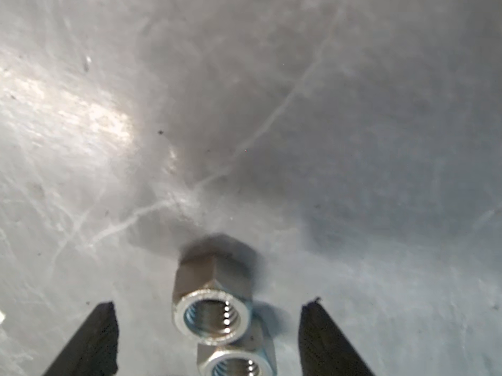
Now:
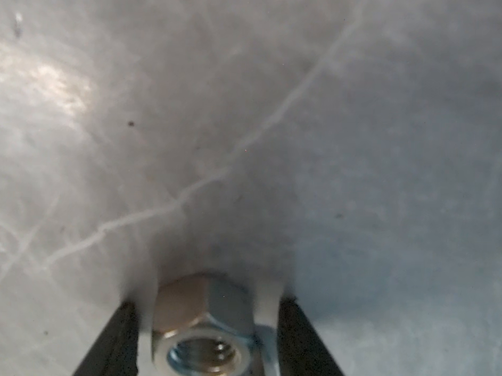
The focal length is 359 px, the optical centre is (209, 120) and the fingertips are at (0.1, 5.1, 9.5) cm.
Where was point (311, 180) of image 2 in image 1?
[293, 176]
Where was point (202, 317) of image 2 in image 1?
[211, 282]
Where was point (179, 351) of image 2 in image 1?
[193, 313]
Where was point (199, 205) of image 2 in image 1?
[209, 195]
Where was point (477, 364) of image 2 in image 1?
[449, 346]
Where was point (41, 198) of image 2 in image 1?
[93, 188]
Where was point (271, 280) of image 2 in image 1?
[267, 260]
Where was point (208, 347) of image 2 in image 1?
[216, 309]
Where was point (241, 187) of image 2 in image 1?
[241, 181]
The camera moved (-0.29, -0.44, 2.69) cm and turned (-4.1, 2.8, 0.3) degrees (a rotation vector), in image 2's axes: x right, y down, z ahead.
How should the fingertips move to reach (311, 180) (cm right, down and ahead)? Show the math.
Same point in image 1: (293, 176)
Lens distortion: small
Corrected for the turn = (293, 176) rotated by (4.1, -2.8, -0.3) degrees = (274, 149)
Disparity in x = 274 - 311 = -37 px
Pixels from centre = 274 - 209 = 65 px
Depth = (focal length * move right - pixels from centre * move ahead) / disparity = (359 * (-0.29) - 65 * 2.69) / (-37) = (-104.11 - 174.85) / (-37) = -278.96 / (-37) = 7.5 cm
Right of the camera = (x - centre x) * depth / focal length = (311 - 209) * 7.5 / 359 = 2.1 cm
Down from the camera = (y - centre y) * depth / focal length = (180 - 120) * 7.5 / 359 = 1.3 cm
Offset = (right, down, depth) - fingertips = (2.1, 1.3, 7.5) - (0.1, 5.1, 9.5) = (2.0, -3.8, -2.0) cm
Would closing now pinch that exact spot? no
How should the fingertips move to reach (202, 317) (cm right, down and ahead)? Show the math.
Same point in image 1: (211, 282)
Lens distortion: small
Corrected for the turn = (211, 282) rotated by (4.1, -2.8, -0.3) degrees = (194, 252)
Disparity in y = 252 - 317 = -65 px
Pixels from centre = 252 - 120 = 132 px
Depth = (focal length * move down - pixels from centre * move ahead) / disparity = (359 * (-0.44) - 132 * 2.69) / (-65) = (-157.96 - 355.08) / (-65) = -513.04 / (-65) = 7.9 cm
Right of the camera ~ -0.2 cm
Down from the camera ~ 4.1 cm
Offset = (right, down, depth) - fingertips = (-0.2, 4.1, 7.9) - (0.1, 5.1, 9.5) = (-0.3, -1.0, -1.6) cm
Would closing now pinch that exact spot? maybe
